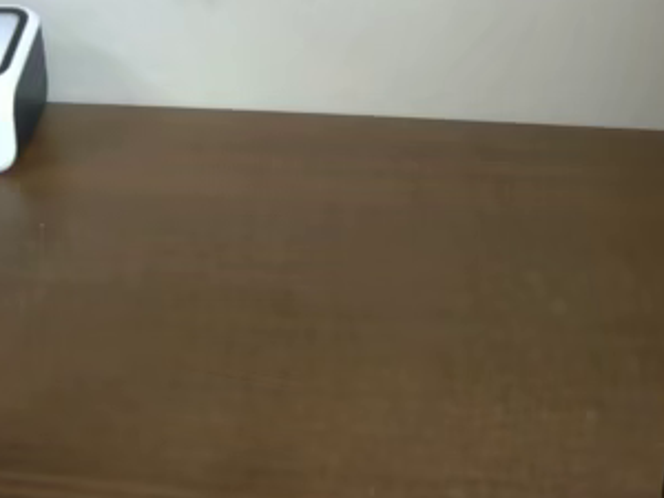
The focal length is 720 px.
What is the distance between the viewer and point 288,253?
43.9cm

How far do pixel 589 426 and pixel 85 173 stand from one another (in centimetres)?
36.7

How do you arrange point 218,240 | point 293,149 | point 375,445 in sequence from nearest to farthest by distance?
point 375,445 < point 218,240 < point 293,149

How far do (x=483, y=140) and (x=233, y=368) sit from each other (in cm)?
33.3

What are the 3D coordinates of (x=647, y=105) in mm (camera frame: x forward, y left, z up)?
(629, -273, 126)

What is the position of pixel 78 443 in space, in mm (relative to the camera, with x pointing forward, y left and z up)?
(308, 109, -83)

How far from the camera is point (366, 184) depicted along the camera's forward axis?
1.709 feet

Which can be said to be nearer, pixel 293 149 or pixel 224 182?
pixel 224 182

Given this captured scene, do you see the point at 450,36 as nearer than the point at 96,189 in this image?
No

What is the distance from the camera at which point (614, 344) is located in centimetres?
38.9

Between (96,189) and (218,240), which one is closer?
(218,240)

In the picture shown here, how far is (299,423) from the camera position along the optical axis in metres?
0.327

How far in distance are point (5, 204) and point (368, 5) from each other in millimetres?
319

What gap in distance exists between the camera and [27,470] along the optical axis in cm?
29.4

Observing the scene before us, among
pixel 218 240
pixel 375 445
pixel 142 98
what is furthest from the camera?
pixel 142 98

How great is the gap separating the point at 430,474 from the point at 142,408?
5.12 inches

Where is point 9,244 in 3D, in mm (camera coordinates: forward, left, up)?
(430, 197, 3)

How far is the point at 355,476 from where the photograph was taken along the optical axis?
0.304 meters

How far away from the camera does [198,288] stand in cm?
40.5

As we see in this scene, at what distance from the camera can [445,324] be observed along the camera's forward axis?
1.290 feet

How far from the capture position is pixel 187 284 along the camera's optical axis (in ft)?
1.335

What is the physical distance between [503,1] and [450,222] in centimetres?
21.4

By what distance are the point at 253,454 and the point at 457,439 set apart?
0.090 meters
